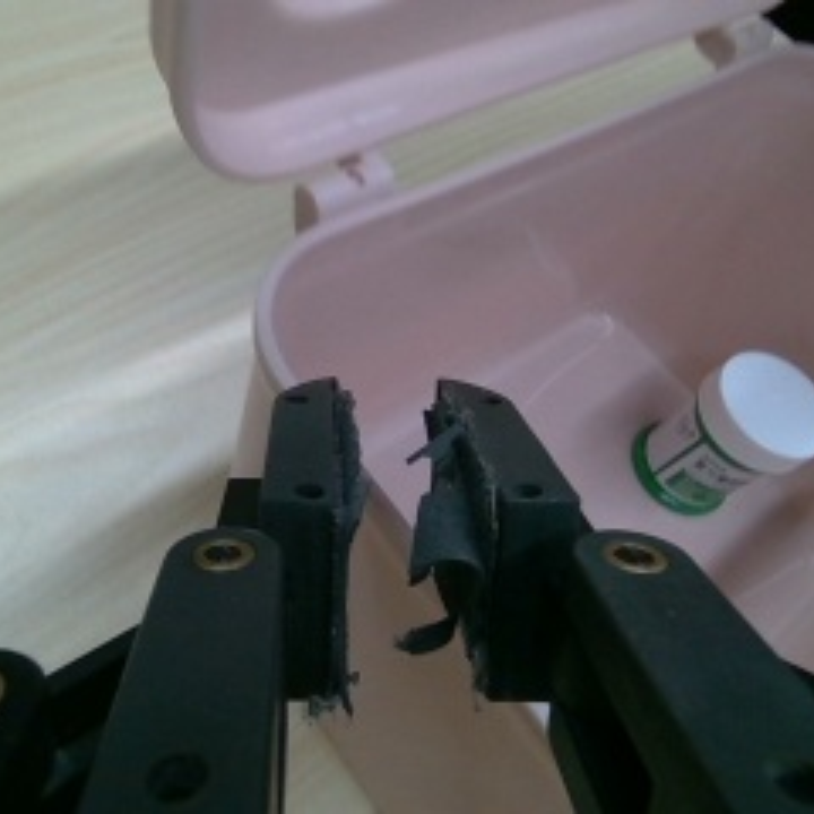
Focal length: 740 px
Suppose the bottle located at <751, 425> is to be moved into the white latch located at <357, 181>'s column of the photo. Is the needed shift toward the right? -> no
Would a robot be mistaken if it reported that the bottle located at <751, 425> appears right of the white latch in the camera image? -> no
In a depth map where nearer surfaces are rendered brighter, which of the bottle located at <751, 425> or the white latch would appear brighter? -> the white latch
Pulled directly away from the camera, would the white latch lead the way ahead of the bottle located at <751, 425>? -> no
Which has less clearance from the photo's bottom edge, the bottle located at <751, 425> or the white latch? -> the bottle
